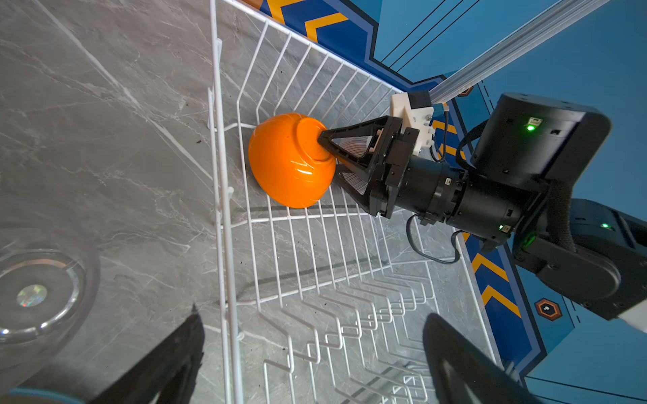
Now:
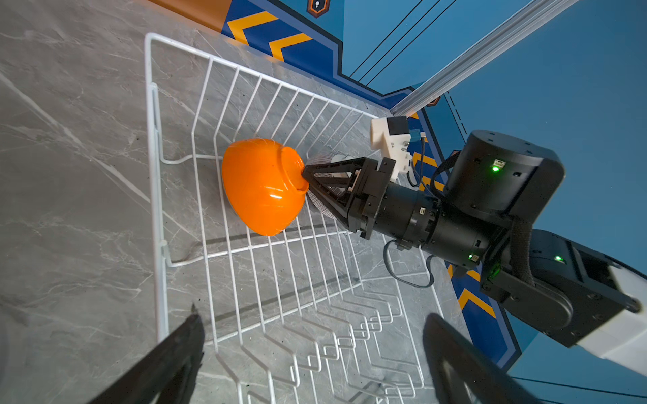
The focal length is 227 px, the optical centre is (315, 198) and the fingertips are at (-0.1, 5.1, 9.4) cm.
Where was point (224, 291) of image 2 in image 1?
[263, 257]
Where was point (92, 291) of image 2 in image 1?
[148, 242]
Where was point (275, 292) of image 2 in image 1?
[310, 264]
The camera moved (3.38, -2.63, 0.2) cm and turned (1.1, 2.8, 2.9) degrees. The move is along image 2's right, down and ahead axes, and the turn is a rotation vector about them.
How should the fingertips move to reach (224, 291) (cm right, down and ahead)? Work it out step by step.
Same point in image 1: (263, 257)
Lens distortion: small
Corrected for the turn = (263, 257) rotated by (-1.1, -2.8, -2.9) degrees = (254, 265)
Shift in x = 254 - 224 = 30 px
Pixels from centre = 254 - 315 = -61 px
Depth = (focal length · move right - pixels from centre · move ahead) / shift = (227 · 3.38 - (-61) · 0.2) / 30 = (767.26 - (-12.2)) / 30 = 779.46 / 30 = 26.0 cm
Right of the camera ≈ -10.5 cm
Down from the camera ≈ 10.0 cm
From the fingertips = (right, down, depth) - fingertips = (-10.5, 10.0, 26.0) - (-0.1, 5.1, 9.4) = (-10.4, 4.9, 16.6) cm
If I closed now, would that point be between the fingertips? no
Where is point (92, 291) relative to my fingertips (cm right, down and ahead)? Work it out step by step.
Same point in image 1: (148, 242)
Lens distortion: small
Corrected for the turn = (148, 242) rotated by (-1.1, -2.8, -2.9) degrees = (132, 257)
Shift in x = 132 - 92 = 40 px
Pixels from centre = 132 - 315 = -183 px
Depth = (focal length · move right - pixels from centre · move ahead) / shift = (227 · 3.38 - (-183) · 0.2) / 40 = (767.26 - (-36.6)) / 40 = 803.86 / 40 = 20.1 cm
Right of the camera ≈ -19.8 cm
Down from the camera ≈ 7.8 cm
From the fingertips = (right, down, depth) - fingertips = (-19.8, 7.8, 20.1) - (-0.1, 5.1, 9.4) = (-19.7, 2.7, 10.7) cm
If I closed now, would that point be between the fingertips? no
